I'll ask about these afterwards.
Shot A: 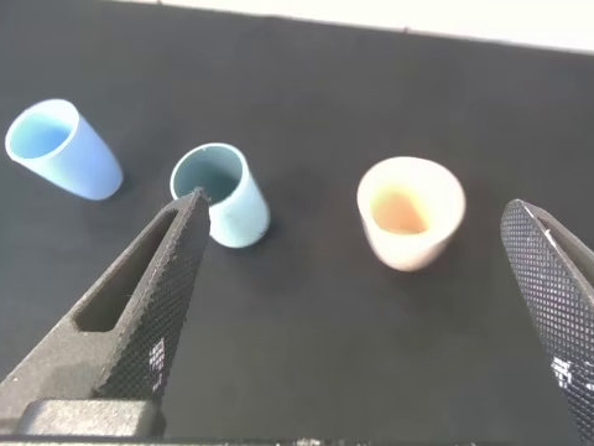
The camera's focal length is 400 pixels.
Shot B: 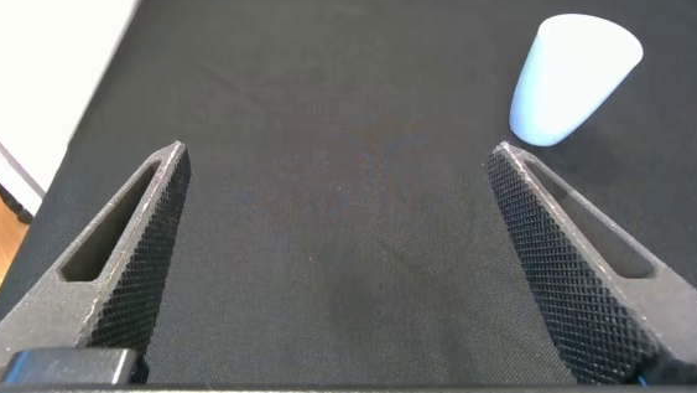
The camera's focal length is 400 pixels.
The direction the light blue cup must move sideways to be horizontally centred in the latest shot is left.
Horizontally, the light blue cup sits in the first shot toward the left.
